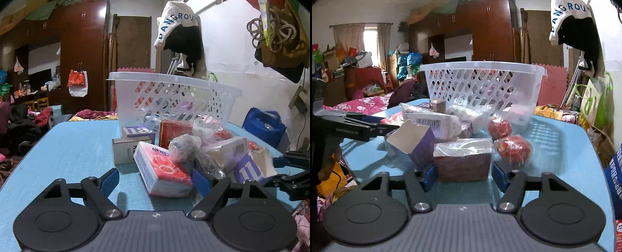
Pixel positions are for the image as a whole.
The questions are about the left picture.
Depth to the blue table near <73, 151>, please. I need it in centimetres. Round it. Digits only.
23

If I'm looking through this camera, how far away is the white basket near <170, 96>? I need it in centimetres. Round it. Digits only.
25

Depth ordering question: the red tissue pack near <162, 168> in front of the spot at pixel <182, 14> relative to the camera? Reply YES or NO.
YES

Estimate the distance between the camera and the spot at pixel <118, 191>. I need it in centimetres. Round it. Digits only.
16

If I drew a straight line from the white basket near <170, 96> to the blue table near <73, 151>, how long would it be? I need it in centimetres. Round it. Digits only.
20

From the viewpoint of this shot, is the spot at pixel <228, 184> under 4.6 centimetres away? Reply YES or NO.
NO

